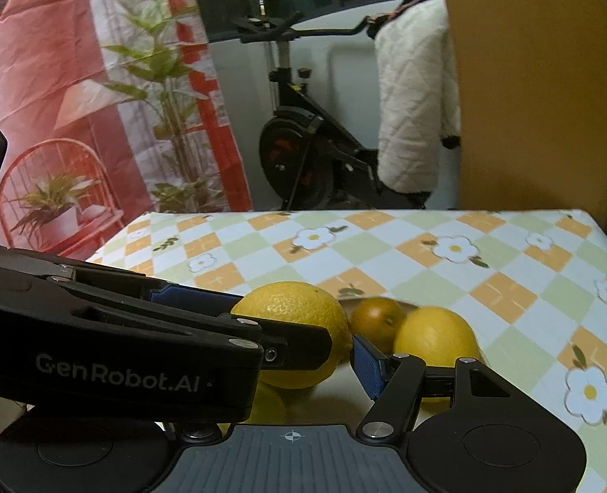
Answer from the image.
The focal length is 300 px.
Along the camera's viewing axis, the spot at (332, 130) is 1083 mm out.
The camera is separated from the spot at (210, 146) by 1050 mm.
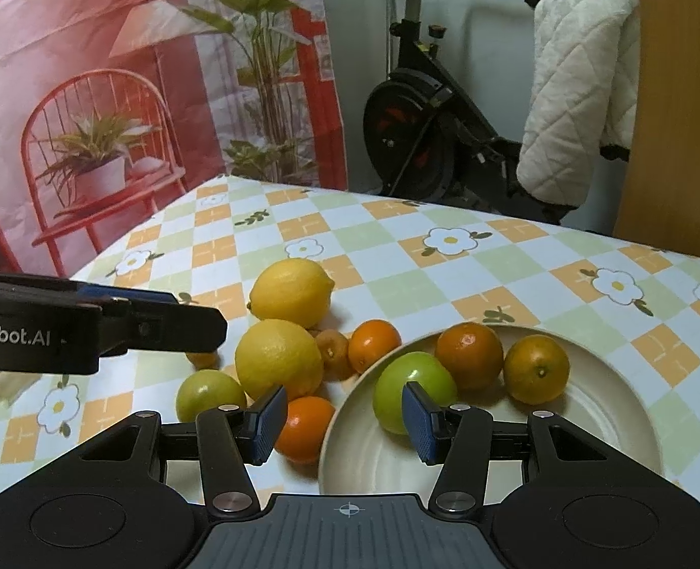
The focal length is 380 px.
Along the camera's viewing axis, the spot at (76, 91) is 644 mm out.
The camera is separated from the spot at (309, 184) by 1148 mm.
